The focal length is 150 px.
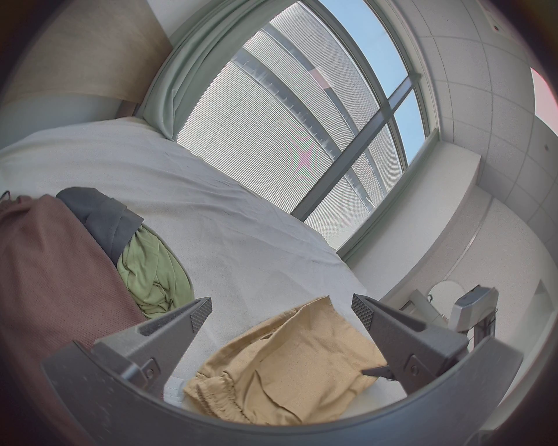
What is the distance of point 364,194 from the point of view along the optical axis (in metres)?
1.725

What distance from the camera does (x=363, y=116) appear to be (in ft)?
4.118

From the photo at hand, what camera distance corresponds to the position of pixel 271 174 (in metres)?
1.262

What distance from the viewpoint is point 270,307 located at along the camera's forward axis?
0.305 metres

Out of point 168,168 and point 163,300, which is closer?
point 163,300

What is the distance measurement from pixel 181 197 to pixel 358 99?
1.750 m

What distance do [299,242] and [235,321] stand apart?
0.665m

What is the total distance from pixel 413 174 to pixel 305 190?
176.8cm

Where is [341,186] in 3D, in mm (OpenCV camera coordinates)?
(678, -402, 1534)

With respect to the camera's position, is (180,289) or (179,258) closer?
(180,289)

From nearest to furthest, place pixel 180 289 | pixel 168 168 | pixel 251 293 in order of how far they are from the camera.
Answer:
pixel 180 289
pixel 251 293
pixel 168 168

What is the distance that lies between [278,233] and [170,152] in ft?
2.183

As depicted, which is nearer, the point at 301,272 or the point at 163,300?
the point at 163,300

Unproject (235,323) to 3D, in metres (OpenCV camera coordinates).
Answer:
(-0.074, 0.171, 0.222)

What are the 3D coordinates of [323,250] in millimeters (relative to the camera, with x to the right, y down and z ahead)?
(335, 205, 1109)

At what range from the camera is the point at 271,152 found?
1.154m

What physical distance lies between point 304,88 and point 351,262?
2.131m

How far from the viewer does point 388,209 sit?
6.019 feet

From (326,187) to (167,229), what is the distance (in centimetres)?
142.1

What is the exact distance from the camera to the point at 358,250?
6.574 feet

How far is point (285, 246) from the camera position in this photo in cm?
65.7

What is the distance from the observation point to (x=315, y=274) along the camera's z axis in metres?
0.626

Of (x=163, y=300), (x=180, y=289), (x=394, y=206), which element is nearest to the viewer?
(x=163, y=300)
